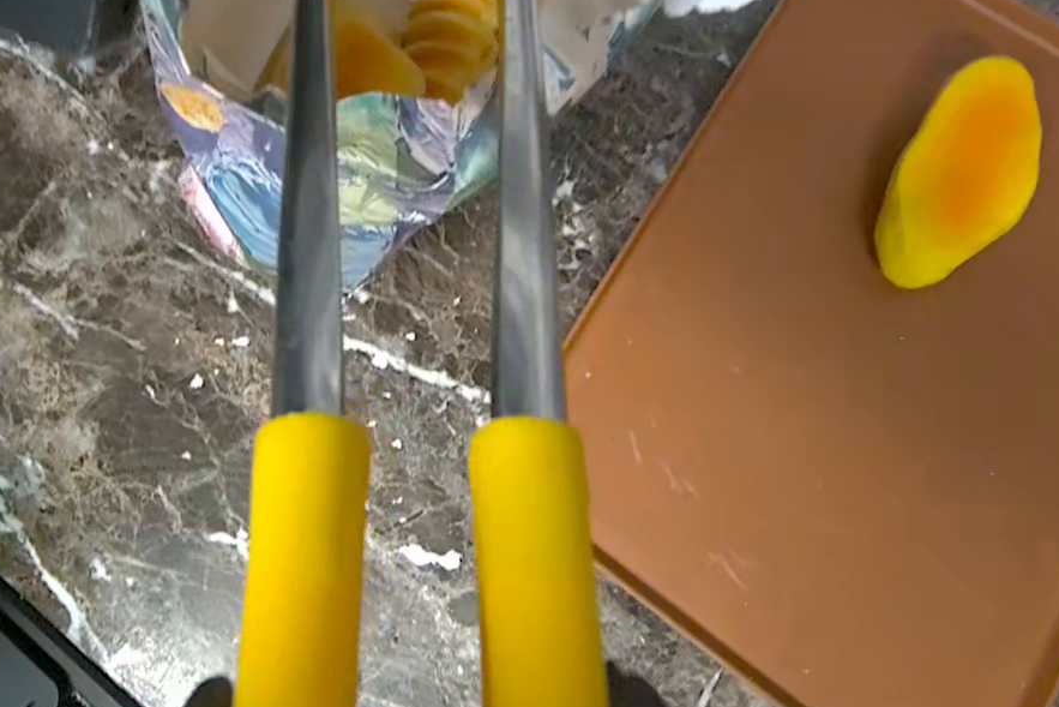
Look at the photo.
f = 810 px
Does moving the oval bun to the image centre require decreasing its x-coordinate? Format: JSON
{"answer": "yes"}
For someone standing behind the camera and looking the same way, is the oval bun to their right or left? Format: JSON
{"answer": "right"}
After spinning the image a half circle, would the brown tray at <828, 503> lie left or right of centre? Format: JSON
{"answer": "left"}
